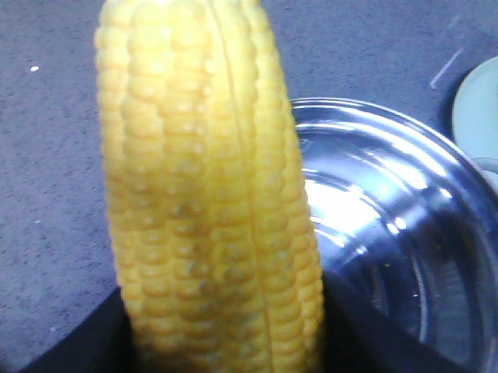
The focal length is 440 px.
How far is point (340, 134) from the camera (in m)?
0.29
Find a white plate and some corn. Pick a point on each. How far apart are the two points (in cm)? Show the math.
White plate: at (485, 133), depth ≈ 44.0 cm
Corn: at (208, 211), depth ≈ 8.8 cm
Offset in the image plane ≈ 26.9 cm
Depth offset = 44.0 - 8.8 = 35.2 cm
Total distance = sqrt(offset in the image plane^2 + depth offset^2) = sqrt(26.9^2 + 35.2^2) = 44.3 cm
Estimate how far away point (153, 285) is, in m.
0.09
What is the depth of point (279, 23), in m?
0.47
